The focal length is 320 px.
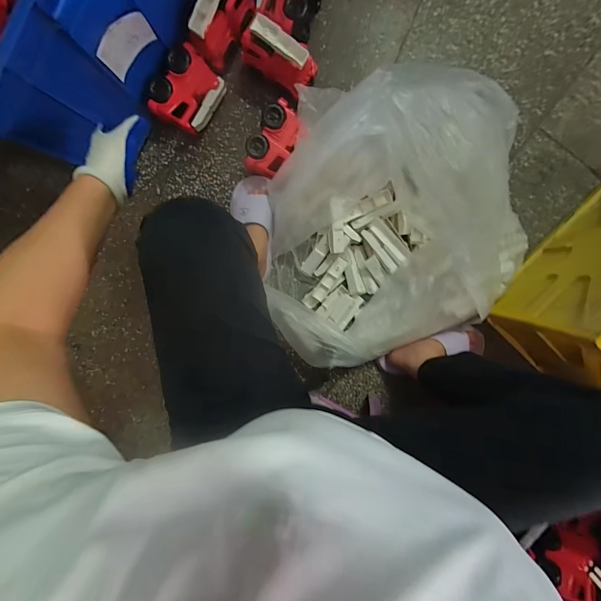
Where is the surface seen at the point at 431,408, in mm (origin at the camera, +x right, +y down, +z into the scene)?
(301, 249, 730)

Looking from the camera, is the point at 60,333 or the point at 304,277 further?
the point at 304,277

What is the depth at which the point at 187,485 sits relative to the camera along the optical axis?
0.172 metres

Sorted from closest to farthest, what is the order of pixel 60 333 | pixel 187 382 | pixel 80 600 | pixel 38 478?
pixel 80 600, pixel 38 478, pixel 60 333, pixel 187 382

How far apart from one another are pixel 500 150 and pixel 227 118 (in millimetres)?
576

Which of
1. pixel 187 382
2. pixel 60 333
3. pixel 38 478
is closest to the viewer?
pixel 38 478

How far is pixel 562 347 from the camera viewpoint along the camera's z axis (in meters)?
0.546

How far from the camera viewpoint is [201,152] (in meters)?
0.757

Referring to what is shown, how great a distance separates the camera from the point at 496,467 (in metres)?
0.607

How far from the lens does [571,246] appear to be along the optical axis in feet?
2.110

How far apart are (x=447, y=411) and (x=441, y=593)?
1.915 feet

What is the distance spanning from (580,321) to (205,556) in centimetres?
58.5

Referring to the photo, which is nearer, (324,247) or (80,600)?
(80,600)

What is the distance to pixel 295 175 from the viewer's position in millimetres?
625

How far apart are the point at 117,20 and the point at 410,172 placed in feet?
1.811

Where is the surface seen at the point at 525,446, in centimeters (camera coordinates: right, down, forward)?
(39.7, 25.8, 55.9)

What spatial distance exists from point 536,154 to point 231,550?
927mm

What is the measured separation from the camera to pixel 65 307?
30.9 centimetres

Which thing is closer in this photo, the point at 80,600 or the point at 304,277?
the point at 80,600

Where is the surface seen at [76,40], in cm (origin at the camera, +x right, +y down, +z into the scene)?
(-33.3, -38.8, 47.3)

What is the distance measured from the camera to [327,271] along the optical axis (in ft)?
2.446

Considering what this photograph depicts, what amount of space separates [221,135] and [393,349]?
25.22 inches

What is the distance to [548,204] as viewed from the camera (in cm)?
73.3
